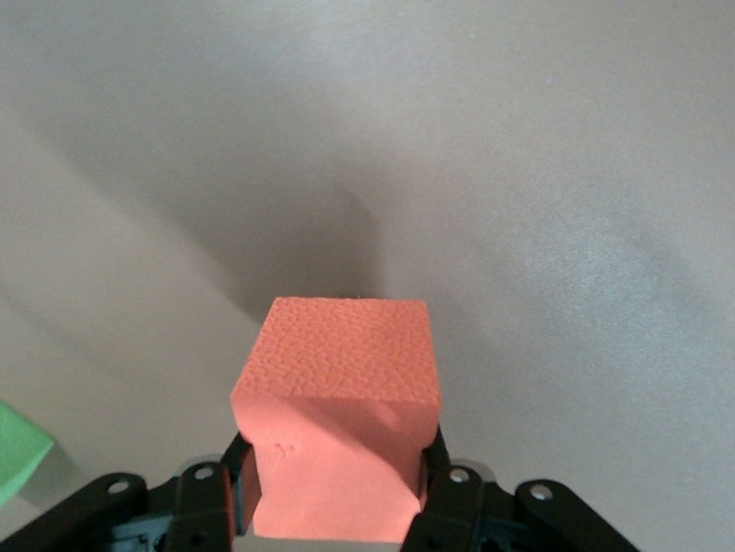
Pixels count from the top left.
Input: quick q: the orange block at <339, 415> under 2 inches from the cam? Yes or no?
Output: no
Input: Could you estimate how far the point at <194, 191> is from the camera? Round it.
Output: Looks like 8 inches.
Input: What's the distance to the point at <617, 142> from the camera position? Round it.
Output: Approximately 7 inches.
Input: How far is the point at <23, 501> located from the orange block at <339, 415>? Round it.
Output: Straight line: 13 inches.
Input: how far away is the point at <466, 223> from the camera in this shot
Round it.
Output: It's roughly 8 inches from the lens.
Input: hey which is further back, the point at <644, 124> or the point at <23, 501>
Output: The point at <23, 501> sits farther back.
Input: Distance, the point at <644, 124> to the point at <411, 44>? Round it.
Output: It's about 4 inches.
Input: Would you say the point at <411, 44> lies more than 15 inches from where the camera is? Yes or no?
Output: no
